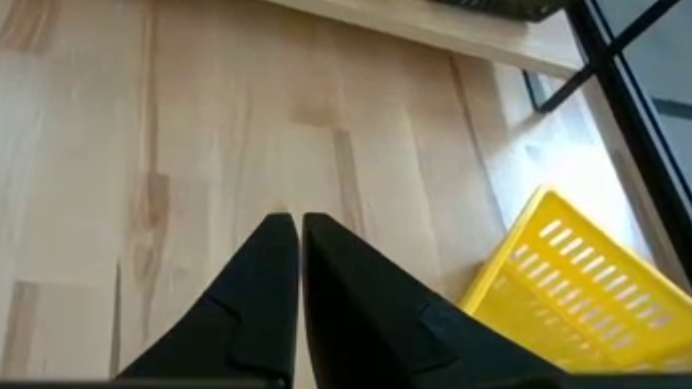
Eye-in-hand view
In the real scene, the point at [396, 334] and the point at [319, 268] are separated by 0.9 in, point to point.
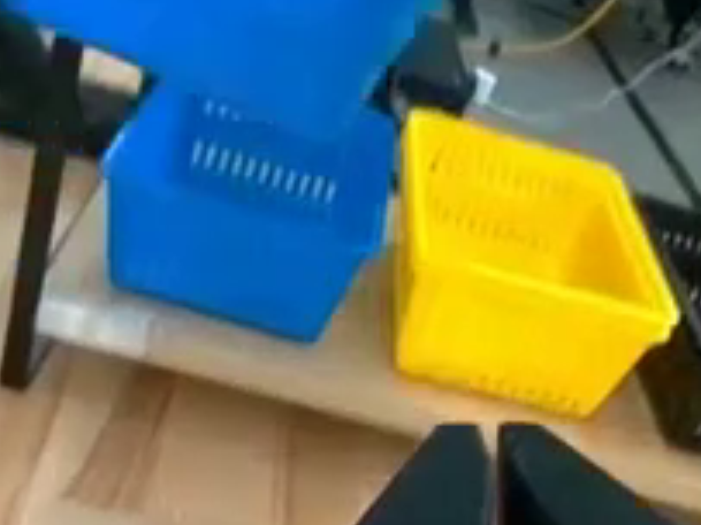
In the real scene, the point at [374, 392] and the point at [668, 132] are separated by 134.2 in, point to point.
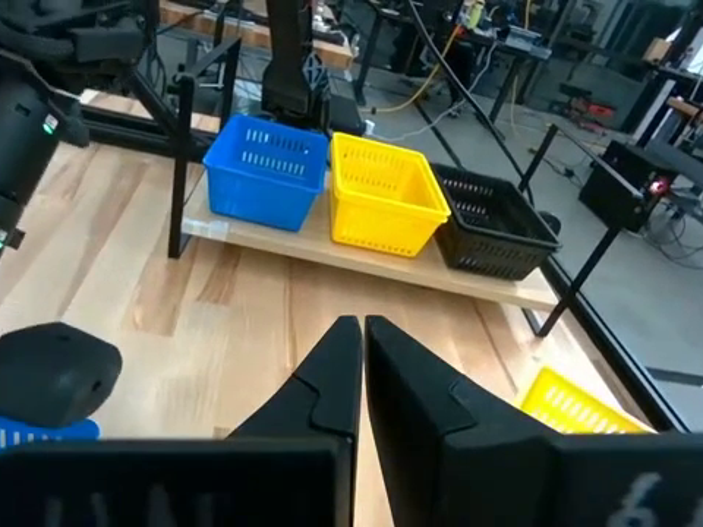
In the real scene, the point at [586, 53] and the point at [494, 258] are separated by 159.3 in, point to point.
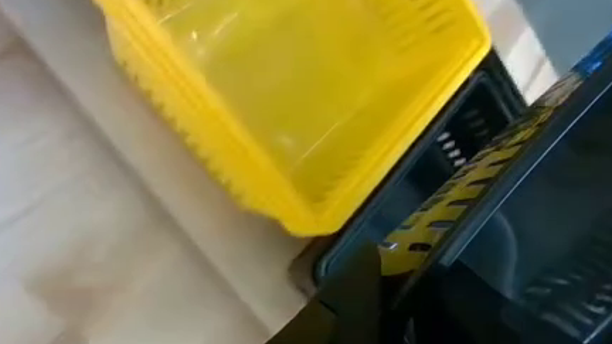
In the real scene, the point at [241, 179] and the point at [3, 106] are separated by 4.7 in, point to point.
